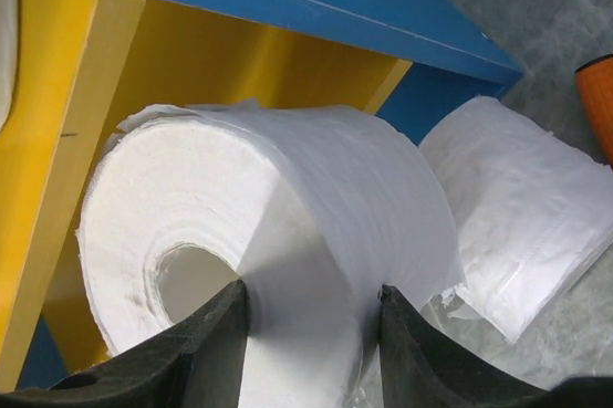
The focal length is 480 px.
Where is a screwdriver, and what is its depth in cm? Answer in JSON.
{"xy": [604, 85], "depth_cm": 26.3}
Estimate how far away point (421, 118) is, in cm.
35.1
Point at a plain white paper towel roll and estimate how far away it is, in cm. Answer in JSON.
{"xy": [286, 199], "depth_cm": 12.8}
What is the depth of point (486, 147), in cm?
24.8
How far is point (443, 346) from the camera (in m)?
0.094
